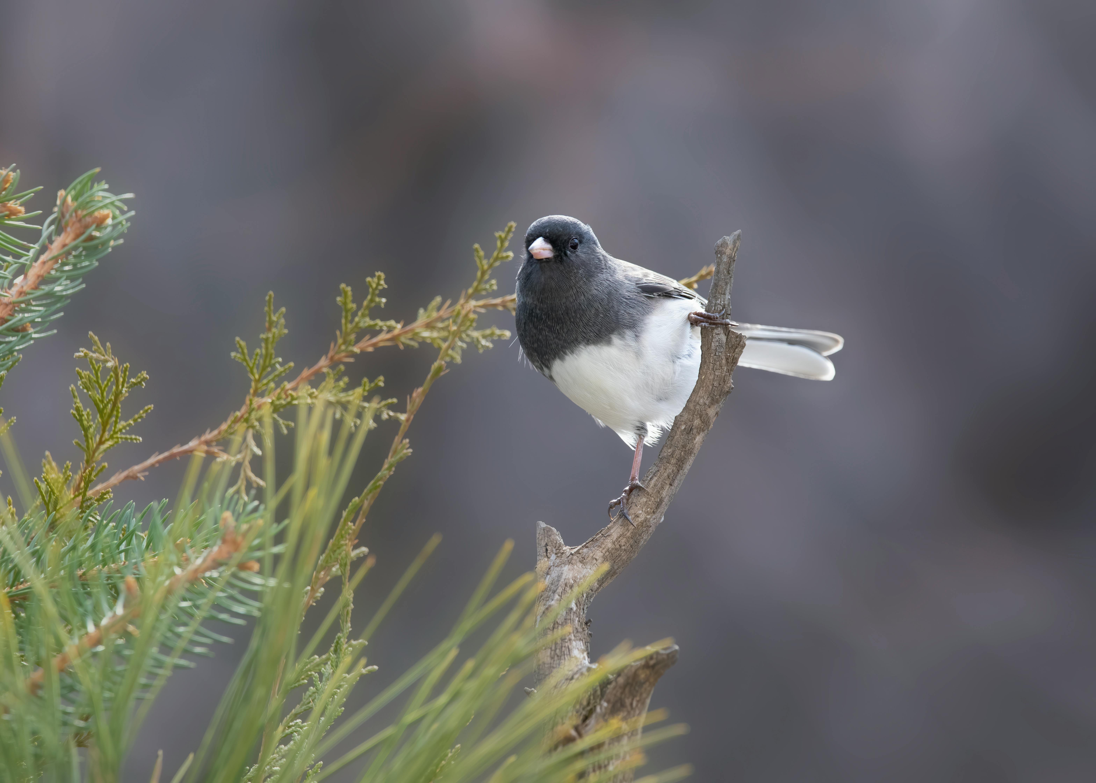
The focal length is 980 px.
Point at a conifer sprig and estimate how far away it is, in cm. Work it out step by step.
Position in the image: (345, 351)
Edge pixels: (89, 492), (510, 256)
Size in pixels = sqrt((510 - 89)^2 + (492 - 256)^2) = 483 px
Real size ≈ 15.6 cm
Depth = focal length * real size / size in pixels = 980 * 15.6 / 483 = 31.7 cm
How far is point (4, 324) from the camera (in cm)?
23.0
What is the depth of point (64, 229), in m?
0.237
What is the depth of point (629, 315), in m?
0.427
